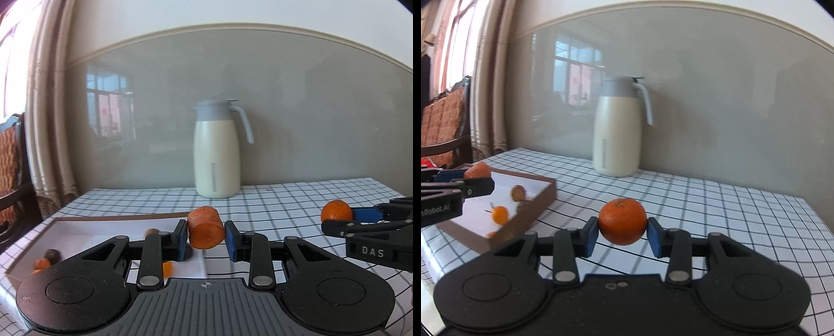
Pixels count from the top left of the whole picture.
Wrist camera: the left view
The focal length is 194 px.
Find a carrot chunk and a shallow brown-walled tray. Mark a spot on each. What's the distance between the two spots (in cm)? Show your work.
Carrot chunk: pixel (205, 227), depth ≈ 12.8 cm
Shallow brown-walled tray: pixel (124, 219), depth ≈ 37.0 cm
Difference in the image plane ≈ 17.7 cm
Depth difference = 37.0 - 12.8 = 24.2 cm
Total distance = sqrt(difference in the image plane^2 + depth difference^2) = sqrt(17.7^2 + 24.2^2) = 30.0 cm
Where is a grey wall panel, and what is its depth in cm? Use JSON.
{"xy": [310, 116], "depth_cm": 58.5}
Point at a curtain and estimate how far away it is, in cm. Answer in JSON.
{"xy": [49, 103], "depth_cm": 53.4}
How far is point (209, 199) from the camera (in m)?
0.560
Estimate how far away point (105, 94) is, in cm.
61.5
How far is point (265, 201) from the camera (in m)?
0.517
